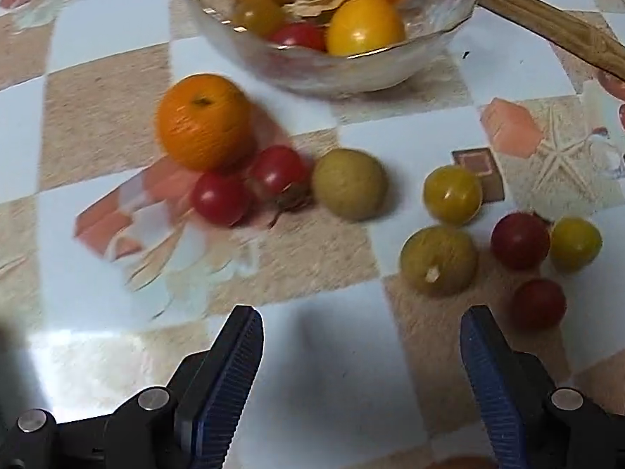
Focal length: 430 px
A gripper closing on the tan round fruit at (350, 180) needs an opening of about 3cm.
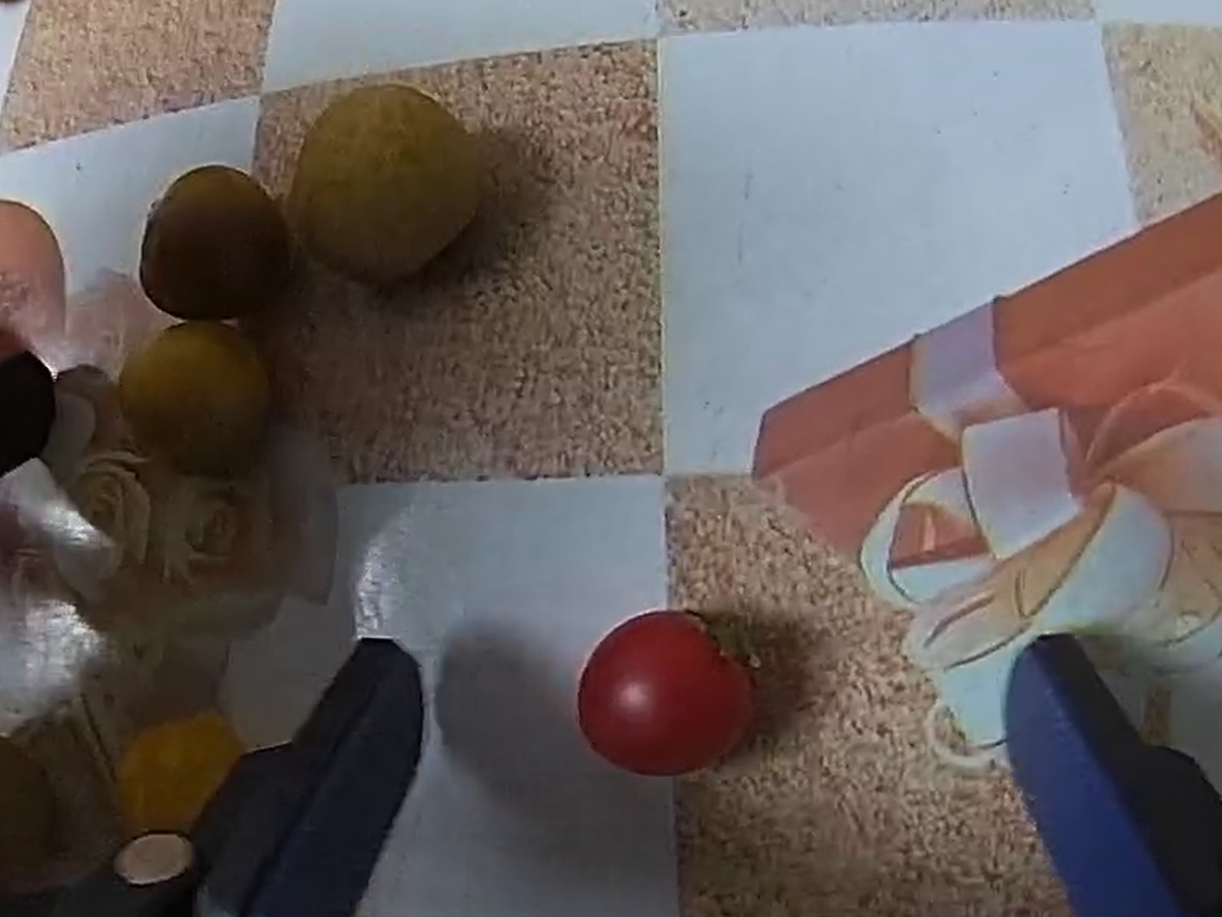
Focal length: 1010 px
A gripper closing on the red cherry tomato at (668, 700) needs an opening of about 2cm.
